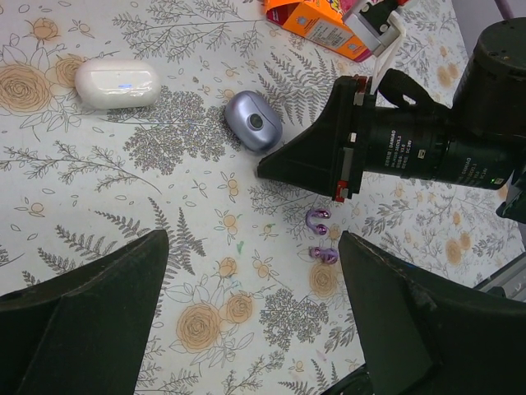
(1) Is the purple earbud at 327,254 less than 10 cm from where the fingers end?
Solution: No.
